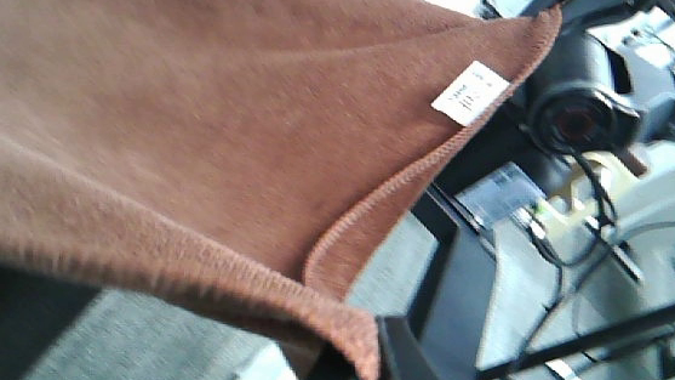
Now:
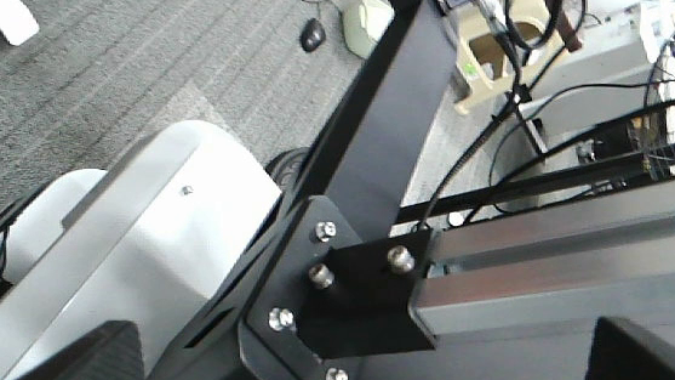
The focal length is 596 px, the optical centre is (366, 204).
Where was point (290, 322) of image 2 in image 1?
out of view
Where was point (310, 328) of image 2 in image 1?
out of view
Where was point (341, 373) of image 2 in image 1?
out of view
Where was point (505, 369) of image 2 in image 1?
out of view
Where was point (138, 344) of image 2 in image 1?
on the gripper
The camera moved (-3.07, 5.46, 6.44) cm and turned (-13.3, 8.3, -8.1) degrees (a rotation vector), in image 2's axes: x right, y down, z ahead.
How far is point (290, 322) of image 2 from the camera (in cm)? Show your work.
In image 1: out of view, so can't triangulate
Depth ~ 23.8 cm
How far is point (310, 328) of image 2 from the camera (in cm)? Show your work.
In image 1: out of view, so can't triangulate
Depth ~ 24.1 cm
